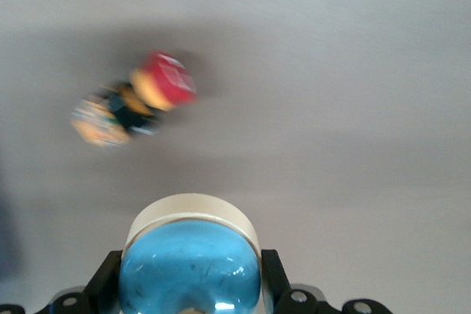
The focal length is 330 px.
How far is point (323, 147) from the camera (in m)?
0.256
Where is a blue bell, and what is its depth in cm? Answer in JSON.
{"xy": [189, 265], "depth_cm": 11.7}
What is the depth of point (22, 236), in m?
0.297
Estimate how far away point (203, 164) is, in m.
0.265
